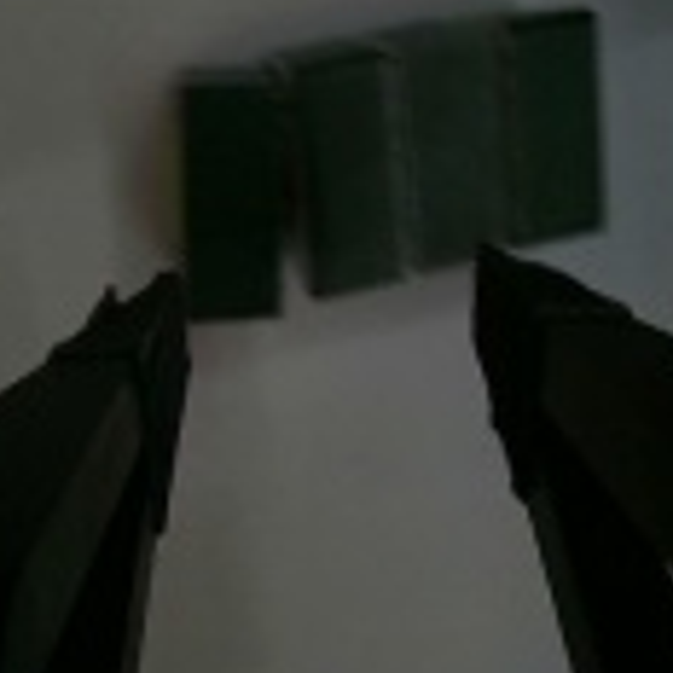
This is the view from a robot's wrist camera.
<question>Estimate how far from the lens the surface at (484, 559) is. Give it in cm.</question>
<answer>24.0 cm from the camera.</answer>
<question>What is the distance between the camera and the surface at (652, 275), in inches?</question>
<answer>The surface at (652, 275) sits about 9.3 in away.</answer>
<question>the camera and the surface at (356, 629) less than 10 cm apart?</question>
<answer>Nope</answer>
